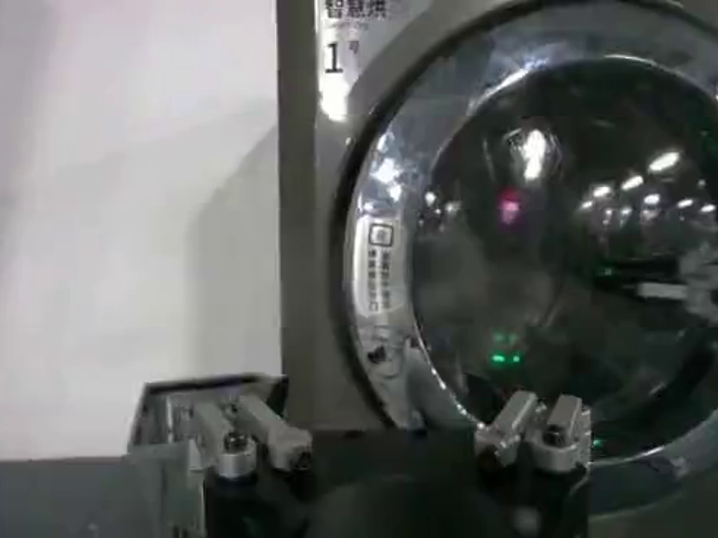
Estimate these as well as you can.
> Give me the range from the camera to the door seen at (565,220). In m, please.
0.582 m
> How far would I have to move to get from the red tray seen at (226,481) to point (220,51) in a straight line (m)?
There isn't a red tray in this view.
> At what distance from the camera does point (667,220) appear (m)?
0.563 m
